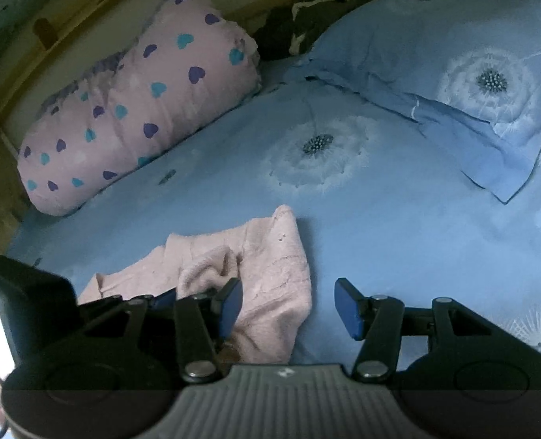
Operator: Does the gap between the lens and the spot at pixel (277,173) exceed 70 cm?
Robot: No
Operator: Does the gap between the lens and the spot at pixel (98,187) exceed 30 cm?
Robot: Yes
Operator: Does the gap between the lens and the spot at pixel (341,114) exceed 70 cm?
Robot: No
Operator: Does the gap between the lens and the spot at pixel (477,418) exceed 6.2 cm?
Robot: No
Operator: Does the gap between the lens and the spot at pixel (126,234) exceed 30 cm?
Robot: Yes
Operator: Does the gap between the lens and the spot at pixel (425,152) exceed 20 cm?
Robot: Yes
